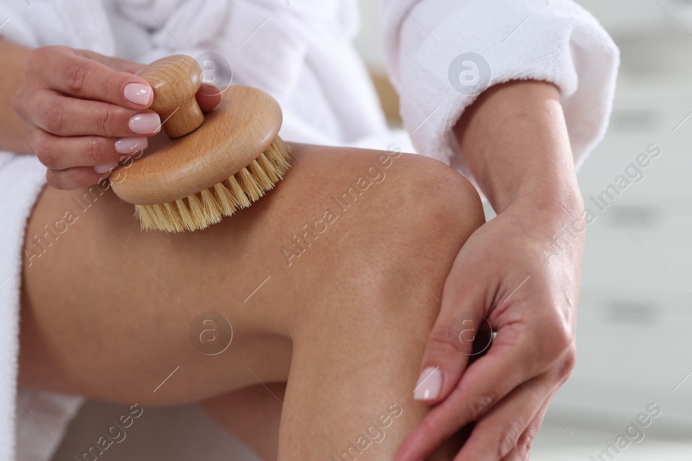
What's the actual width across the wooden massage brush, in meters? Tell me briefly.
A gripper closing on the wooden massage brush needs an opening of about 0.085 m.
